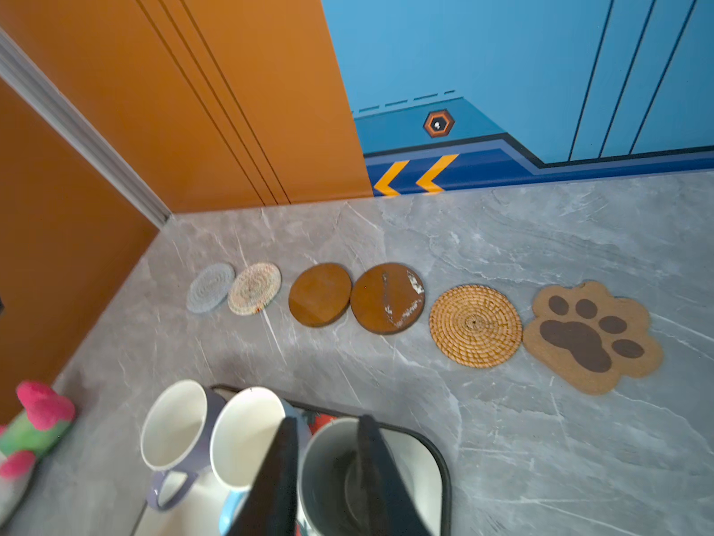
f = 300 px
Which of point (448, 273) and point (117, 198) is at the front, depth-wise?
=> point (448, 273)
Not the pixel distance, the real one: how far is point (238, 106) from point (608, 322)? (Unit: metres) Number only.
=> 0.617
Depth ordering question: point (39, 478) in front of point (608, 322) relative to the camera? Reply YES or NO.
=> NO
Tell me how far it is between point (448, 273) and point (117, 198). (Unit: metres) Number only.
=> 0.798
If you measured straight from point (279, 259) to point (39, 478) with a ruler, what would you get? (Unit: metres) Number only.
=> 0.492
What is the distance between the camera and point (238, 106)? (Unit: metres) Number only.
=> 0.524
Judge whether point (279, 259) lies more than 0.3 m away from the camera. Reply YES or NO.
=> YES
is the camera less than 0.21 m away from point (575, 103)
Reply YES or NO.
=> NO
